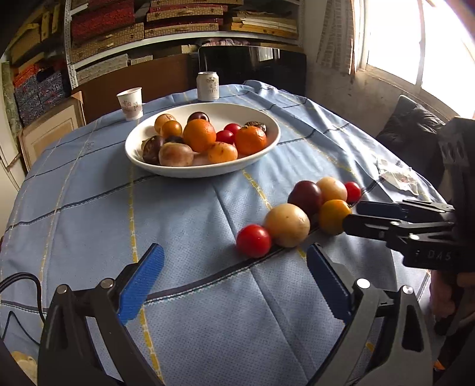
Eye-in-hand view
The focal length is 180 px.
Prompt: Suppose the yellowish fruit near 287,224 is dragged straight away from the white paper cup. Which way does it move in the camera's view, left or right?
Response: Right.

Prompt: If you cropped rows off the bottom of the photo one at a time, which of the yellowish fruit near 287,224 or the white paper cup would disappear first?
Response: The yellowish fruit.

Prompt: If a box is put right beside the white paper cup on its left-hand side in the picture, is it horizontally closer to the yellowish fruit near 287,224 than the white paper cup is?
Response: No.

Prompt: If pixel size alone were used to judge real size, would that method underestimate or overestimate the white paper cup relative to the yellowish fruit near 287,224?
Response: Underestimate.

